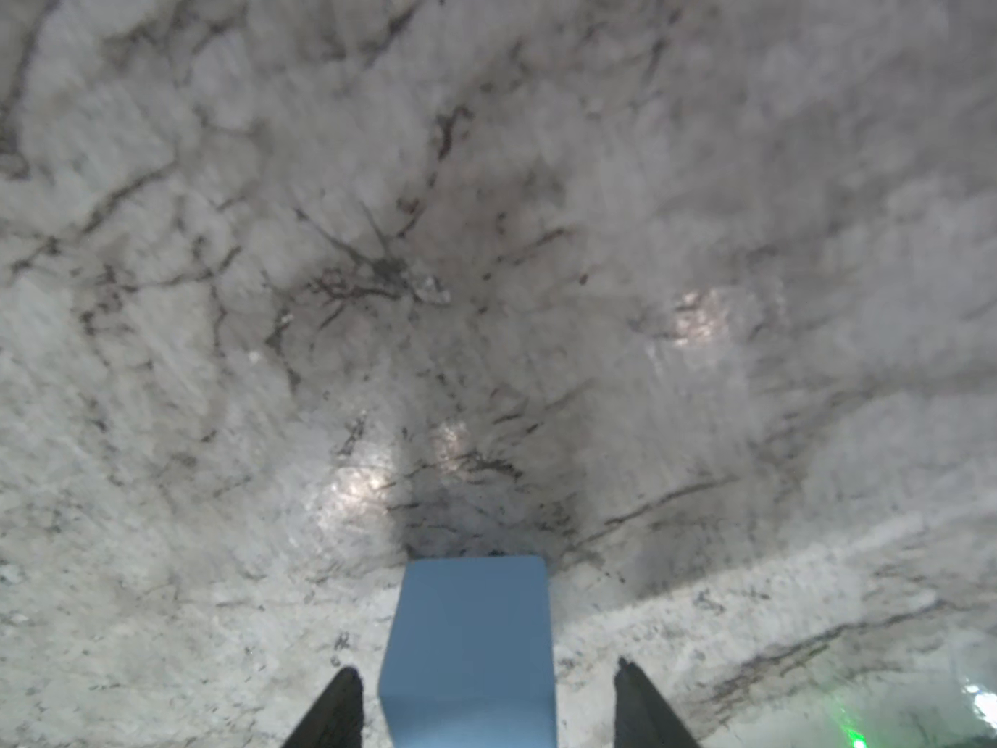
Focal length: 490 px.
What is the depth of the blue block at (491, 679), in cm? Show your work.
Real span ≈ 2.9 cm
Edge pixels: (379, 684), (554, 677)
Apparent span = √((554 − 379)² + (684 − 677)²) = 175 px
Depth = focal length × real span / apparent span = 490 × 2.9 / 175 = 8.1 cm
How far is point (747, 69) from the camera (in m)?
0.06
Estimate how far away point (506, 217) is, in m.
0.07
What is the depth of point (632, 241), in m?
0.07
